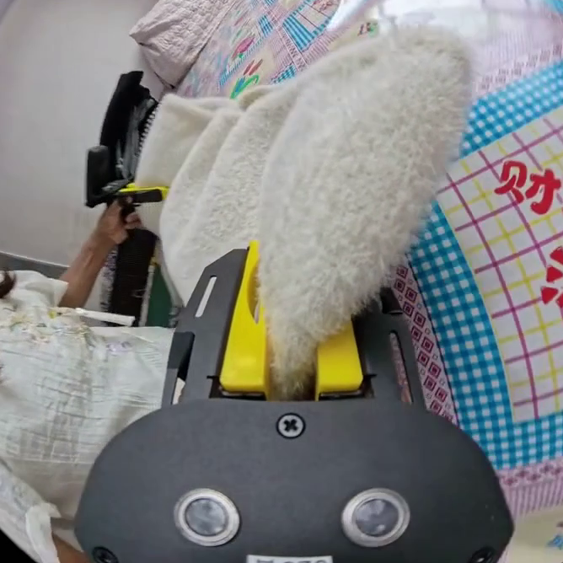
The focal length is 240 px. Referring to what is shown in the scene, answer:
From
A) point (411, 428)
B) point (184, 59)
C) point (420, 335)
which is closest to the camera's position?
point (411, 428)

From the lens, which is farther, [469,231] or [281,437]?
[469,231]

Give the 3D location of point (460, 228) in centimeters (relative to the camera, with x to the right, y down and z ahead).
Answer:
(15.3, -4.0, 16.5)

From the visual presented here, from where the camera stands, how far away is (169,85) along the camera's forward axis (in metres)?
1.514

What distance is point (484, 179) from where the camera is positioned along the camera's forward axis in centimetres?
14.2

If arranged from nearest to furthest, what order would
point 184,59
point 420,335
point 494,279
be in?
point 494,279 < point 420,335 < point 184,59

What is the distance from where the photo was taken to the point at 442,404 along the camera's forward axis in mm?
183

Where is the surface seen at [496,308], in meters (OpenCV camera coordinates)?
(0.175, 0.030, 0.148)

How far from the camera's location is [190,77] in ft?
4.003

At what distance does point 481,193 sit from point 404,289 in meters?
0.112

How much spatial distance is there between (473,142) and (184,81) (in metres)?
2.037

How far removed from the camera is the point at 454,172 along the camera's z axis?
159 millimetres

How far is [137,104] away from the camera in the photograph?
709 millimetres

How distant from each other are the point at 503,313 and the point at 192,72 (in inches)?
78.73

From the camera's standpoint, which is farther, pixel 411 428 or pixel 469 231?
pixel 469 231

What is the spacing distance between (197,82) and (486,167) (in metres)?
1.510

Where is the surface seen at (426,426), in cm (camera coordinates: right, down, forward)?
(3.5, 3.7, 4.7)

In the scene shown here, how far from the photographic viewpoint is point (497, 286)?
14.8 cm

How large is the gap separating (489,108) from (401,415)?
0.814 ft

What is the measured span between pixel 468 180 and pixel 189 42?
6.765 feet

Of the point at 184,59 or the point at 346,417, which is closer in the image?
the point at 346,417

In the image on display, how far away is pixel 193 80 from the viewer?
1.109 meters

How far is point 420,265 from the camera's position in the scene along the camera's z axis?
0.195m
